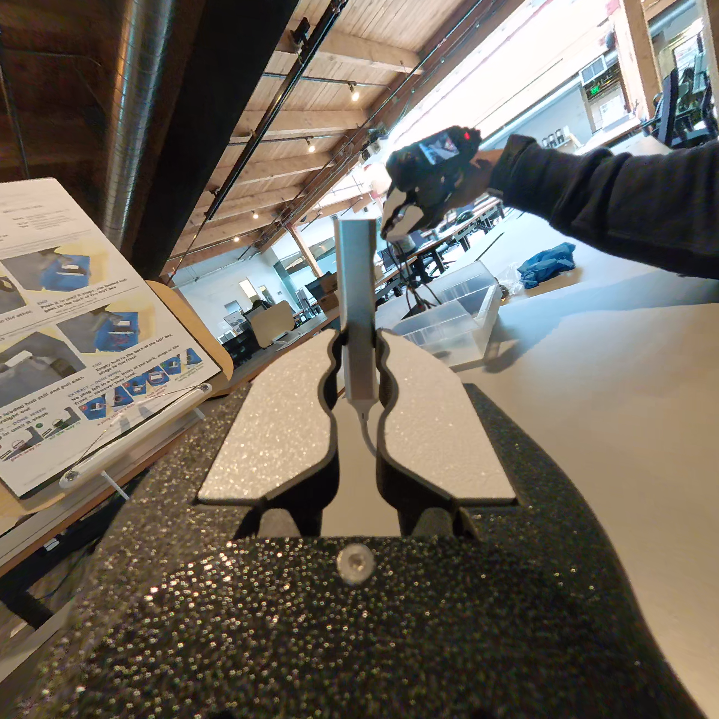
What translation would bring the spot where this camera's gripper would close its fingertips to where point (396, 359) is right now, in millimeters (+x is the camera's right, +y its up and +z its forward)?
(13, -12, -39)

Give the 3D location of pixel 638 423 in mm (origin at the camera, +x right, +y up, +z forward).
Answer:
(212, -49, 230)

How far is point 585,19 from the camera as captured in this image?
433.9cm

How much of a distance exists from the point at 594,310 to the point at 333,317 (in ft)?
6.39

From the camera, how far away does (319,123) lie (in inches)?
195.18

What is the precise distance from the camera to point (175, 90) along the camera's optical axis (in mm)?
2458

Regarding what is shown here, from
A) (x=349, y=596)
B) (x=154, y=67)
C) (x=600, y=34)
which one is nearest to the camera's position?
(x=349, y=596)

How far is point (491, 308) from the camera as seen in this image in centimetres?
49.3

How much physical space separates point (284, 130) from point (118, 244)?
2795mm

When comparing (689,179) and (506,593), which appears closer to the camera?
(506,593)

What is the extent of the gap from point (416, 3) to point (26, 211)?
18.698 ft

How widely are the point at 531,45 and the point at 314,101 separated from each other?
349.2cm

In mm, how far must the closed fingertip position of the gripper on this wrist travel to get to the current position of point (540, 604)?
113

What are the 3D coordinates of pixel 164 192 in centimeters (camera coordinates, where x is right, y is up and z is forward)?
(-212.4, 182.6, 329.4)

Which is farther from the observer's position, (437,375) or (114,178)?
(114,178)

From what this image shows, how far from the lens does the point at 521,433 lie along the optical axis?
7.7cm

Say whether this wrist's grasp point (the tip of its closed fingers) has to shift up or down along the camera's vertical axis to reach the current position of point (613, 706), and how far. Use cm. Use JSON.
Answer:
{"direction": "down", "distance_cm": 5.3}

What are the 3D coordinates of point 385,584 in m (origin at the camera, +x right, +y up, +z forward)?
(0.004, -0.035, 0.047)

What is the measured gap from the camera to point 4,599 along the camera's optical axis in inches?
43.01

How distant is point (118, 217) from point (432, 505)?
14.430 ft

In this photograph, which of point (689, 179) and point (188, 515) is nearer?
point (188, 515)

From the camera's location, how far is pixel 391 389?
9.2cm

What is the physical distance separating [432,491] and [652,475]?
0.727 ft

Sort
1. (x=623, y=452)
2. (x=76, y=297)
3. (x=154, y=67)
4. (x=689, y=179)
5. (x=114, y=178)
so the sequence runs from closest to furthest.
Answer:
(x=623, y=452)
(x=689, y=179)
(x=76, y=297)
(x=154, y=67)
(x=114, y=178)

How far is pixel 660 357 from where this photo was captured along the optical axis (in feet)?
0.90

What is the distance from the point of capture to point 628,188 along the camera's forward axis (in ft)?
1.07

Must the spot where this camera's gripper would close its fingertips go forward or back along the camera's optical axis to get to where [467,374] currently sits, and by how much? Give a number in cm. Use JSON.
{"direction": "forward", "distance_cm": 28.7}
